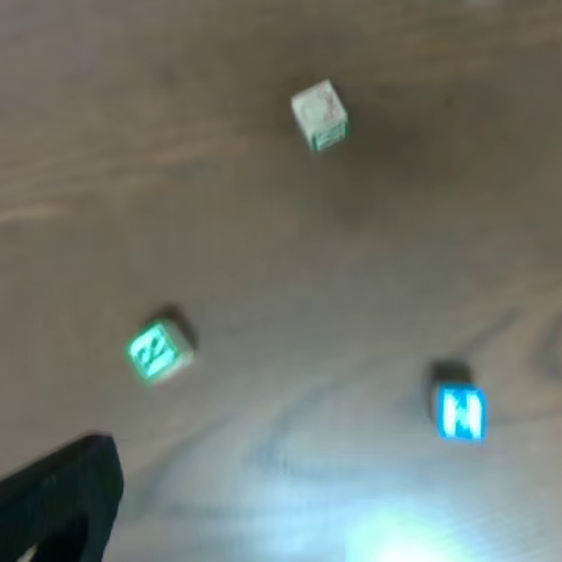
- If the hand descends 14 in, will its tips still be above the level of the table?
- No
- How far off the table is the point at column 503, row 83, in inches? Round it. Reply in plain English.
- Its height is 0 in.
